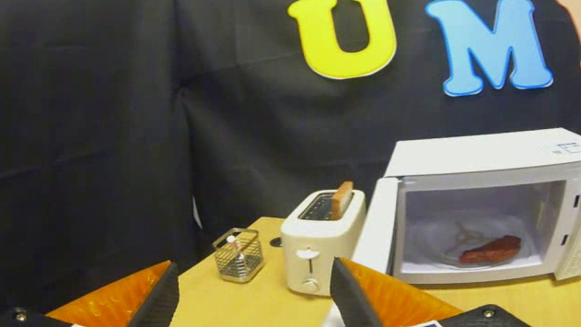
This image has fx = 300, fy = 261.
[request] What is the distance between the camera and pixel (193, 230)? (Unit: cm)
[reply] 102 cm
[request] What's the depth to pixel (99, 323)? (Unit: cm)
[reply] 8 cm
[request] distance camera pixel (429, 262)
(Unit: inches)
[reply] 18 in
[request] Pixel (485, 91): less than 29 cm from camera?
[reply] no
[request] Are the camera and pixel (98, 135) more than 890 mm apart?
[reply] no
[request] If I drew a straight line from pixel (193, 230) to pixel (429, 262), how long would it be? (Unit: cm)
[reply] 81 cm
